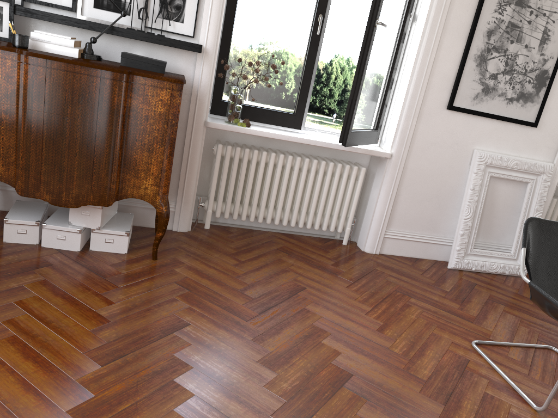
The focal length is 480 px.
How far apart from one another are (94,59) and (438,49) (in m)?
2.56

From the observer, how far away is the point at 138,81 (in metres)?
2.86

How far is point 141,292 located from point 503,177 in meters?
3.23

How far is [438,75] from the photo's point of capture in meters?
3.89

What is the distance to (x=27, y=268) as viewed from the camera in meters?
2.83

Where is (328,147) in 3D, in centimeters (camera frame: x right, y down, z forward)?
(42, -61, 409)

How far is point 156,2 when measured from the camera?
328cm

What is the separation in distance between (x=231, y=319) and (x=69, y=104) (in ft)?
5.06

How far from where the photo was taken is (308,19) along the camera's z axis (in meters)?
3.81

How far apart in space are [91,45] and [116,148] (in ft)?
2.36

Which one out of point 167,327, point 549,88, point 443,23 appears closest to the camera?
point 167,327

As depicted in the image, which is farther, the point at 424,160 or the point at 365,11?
the point at 365,11

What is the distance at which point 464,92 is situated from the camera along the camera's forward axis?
13.0 ft

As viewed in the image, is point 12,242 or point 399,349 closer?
point 399,349

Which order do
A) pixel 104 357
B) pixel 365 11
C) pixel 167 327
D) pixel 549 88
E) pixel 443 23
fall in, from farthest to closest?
pixel 365 11, pixel 549 88, pixel 443 23, pixel 167 327, pixel 104 357

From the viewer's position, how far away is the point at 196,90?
353 cm

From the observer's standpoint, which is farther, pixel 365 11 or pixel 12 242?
pixel 365 11

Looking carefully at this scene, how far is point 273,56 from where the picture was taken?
146 inches

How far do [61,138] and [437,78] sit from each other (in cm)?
284

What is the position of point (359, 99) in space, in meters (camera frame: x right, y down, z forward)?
(0.61, -0.90, 3.62)

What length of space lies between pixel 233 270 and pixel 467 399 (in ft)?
5.46

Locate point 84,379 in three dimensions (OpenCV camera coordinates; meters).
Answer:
(-0.82, 0.68, 2.05)

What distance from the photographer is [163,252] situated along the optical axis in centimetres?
343
